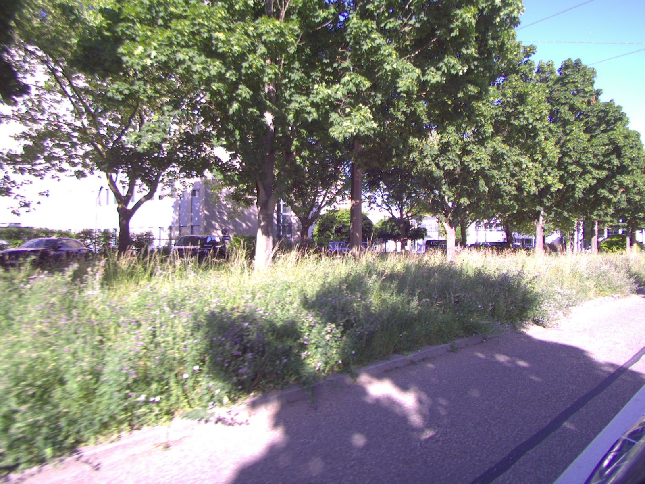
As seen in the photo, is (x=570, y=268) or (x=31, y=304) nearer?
(x=31, y=304)

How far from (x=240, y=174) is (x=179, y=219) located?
26810 mm

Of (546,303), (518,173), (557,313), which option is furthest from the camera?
(518,173)

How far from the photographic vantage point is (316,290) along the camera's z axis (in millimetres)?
5562

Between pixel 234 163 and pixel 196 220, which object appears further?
pixel 196 220

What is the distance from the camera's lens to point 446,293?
630 cm

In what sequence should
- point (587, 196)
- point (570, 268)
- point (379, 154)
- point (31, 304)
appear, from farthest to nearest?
point (587, 196) > point (379, 154) > point (570, 268) > point (31, 304)

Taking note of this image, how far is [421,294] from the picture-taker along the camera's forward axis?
5.94 m

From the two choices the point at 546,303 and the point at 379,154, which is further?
the point at 379,154

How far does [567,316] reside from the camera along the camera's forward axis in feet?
26.7

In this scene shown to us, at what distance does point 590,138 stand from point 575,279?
2280cm

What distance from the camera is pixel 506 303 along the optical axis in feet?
22.3

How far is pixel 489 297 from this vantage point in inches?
259

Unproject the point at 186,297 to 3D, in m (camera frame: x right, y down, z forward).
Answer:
(-1.81, 0.71, 5.25)

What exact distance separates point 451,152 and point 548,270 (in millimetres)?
8923

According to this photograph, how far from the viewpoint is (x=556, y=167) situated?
25380 mm

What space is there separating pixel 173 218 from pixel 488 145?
1145 inches

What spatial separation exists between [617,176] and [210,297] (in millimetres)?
29601

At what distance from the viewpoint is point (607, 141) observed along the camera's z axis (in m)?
25.8

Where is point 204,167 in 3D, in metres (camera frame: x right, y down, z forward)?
(-3.67, -2.23, 12.34)

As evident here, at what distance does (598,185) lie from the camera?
2791cm

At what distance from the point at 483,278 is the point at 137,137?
7861 mm

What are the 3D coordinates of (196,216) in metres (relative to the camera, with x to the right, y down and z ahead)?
(-11.27, -2.16, 35.36)
